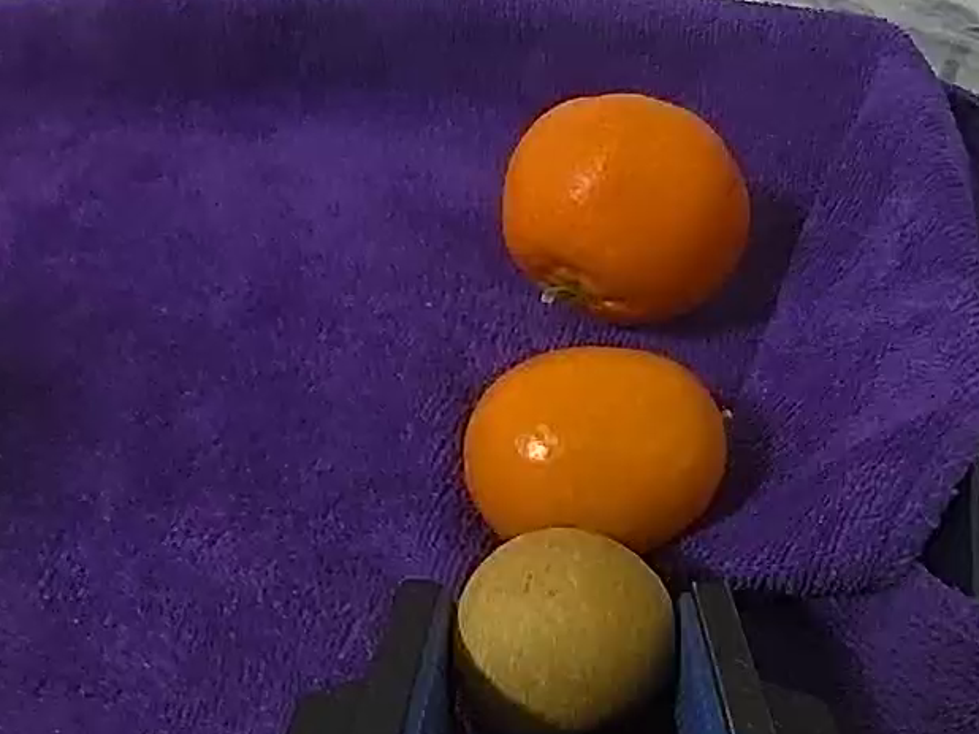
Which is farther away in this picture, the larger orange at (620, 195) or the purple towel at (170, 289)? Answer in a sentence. Between the larger orange at (620, 195) and the purple towel at (170, 289), the greater distance from the camera belongs to the purple towel.
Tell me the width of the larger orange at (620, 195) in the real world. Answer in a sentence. Side to side, the width of the larger orange at (620, 195) is about 4.2 cm.
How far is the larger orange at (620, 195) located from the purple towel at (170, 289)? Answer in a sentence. Measured in 3D, the distance from the larger orange at (620, 195) to the purple towel at (170, 289) is 9.5 cm.
